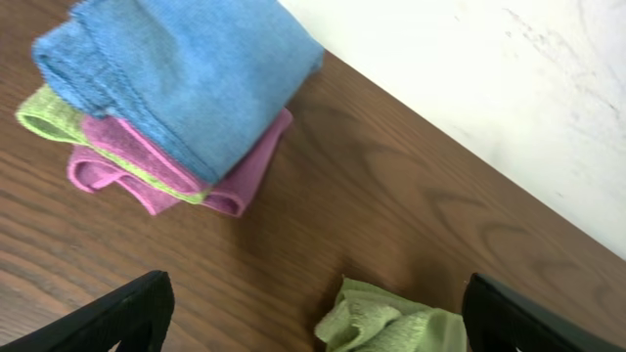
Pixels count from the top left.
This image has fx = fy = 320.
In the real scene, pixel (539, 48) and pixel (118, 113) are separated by 394 mm, point to point.
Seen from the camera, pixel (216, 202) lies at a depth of 254 mm.
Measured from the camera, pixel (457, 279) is 372 mm away.
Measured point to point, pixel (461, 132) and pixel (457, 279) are 199 mm apart.
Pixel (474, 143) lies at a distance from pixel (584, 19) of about 185 mm.
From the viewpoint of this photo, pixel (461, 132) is 443 mm away.
